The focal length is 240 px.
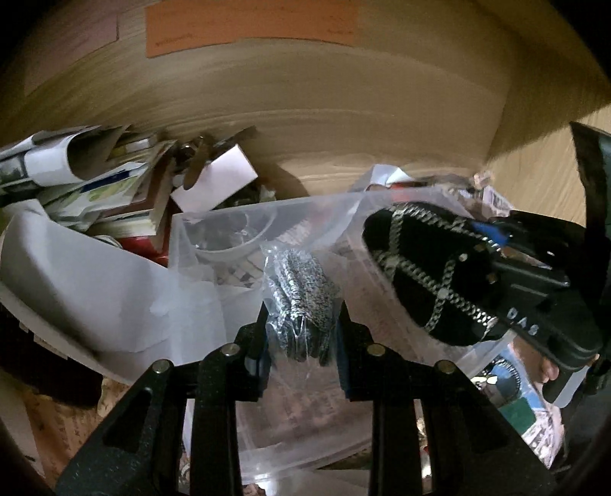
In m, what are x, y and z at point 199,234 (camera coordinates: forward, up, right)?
(0.170, 0.010, -0.083)

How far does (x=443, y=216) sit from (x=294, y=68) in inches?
7.58

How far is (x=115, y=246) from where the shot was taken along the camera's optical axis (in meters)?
0.131

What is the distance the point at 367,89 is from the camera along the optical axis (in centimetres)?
21.6

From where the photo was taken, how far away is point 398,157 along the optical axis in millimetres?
300

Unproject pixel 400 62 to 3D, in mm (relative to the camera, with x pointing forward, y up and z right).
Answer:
(191, 213, 110)

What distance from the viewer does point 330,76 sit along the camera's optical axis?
7.74 inches

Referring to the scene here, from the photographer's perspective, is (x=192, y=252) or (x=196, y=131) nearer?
(x=192, y=252)

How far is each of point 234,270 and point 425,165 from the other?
12.49 inches

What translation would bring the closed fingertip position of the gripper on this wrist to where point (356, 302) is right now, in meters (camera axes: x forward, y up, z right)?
(0.074, -0.015, 0.047)

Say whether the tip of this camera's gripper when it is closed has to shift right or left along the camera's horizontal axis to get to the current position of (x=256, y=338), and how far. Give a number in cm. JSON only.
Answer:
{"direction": "left", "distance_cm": 1.9}

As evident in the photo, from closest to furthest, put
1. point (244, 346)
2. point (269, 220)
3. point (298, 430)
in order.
point (244, 346) → point (298, 430) → point (269, 220)

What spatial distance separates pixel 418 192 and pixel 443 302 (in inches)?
4.77

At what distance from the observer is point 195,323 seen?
12.2 cm

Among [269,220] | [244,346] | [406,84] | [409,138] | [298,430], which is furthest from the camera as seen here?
[409,138]

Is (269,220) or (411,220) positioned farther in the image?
(269,220)

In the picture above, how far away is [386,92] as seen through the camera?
0.728 ft

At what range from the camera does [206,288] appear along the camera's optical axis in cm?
17.6

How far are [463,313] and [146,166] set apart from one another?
23.6 centimetres

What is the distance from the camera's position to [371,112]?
0.240 m

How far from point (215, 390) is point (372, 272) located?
0.646ft

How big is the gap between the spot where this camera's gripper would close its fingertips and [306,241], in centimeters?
10.6

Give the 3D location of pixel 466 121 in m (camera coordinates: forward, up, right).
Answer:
(0.268, 0.200, 0.256)

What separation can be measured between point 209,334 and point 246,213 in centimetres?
9.0

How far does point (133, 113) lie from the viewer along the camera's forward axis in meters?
0.159

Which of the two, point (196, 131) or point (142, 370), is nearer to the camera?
point (142, 370)

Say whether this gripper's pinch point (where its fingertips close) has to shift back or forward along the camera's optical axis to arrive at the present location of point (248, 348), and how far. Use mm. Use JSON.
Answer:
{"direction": "back", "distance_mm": 51}
